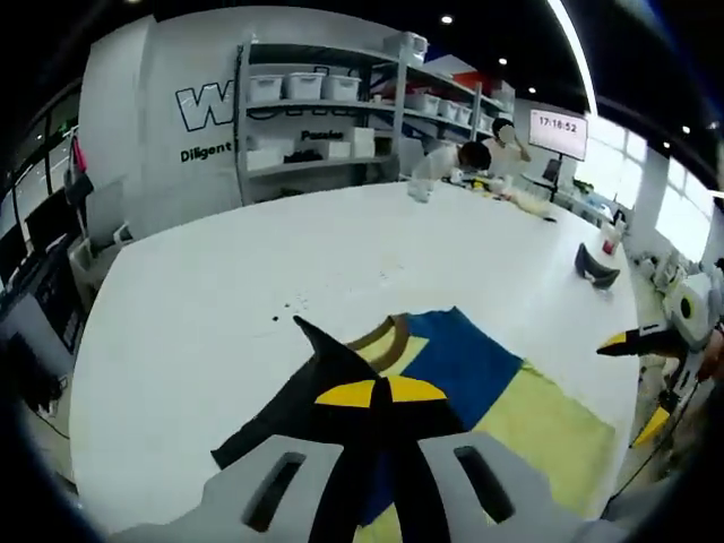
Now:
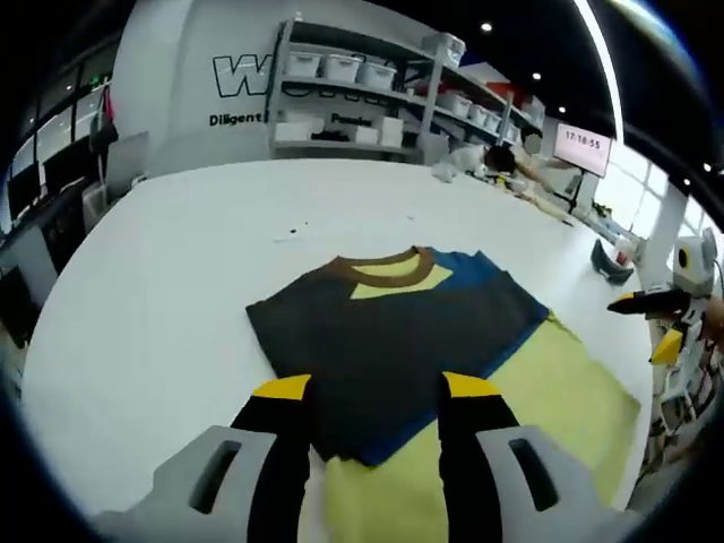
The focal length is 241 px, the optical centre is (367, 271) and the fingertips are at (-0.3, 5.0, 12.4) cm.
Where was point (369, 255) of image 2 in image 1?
[350, 338]
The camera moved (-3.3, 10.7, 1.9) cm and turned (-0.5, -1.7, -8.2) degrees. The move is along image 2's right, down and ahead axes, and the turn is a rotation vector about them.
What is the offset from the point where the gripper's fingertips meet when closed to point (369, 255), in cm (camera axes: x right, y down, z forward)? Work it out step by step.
Same point in image 1: (350, 338)
Lens distortion: small
Without the rotation = (350, 338) rotated by (0.5, 1.7, 8.2) degrees = (348, 333)
Shift in y = 333 - 255 = 78 px
Pixels from centre = 333 - 271 = 62 px
Depth = (focal length × move down - pixels from centre × move ahead) / shift = (241 × 10.7 - 62 × 1.9) / 78 = (2578.7 - 117.8) / 78 = 2460.9 / 78 = 31.6 cm
Right of the camera = (x - centre x) × depth / focal length = (369 - 367) × 31.6 / 241 = 0.3 cm
Down from the camera = (y - centre y) × depth / focal length = (255 - 271) × 31.6 / 241 = -2.1 cm
From the fingertips = (right, down, depth) - fingertips = (0.3, -2.1, 31.6) - (-0.3, 5.0, 12.4) = (0.6, -7.1, 19.2) cm
Between the fingers? no
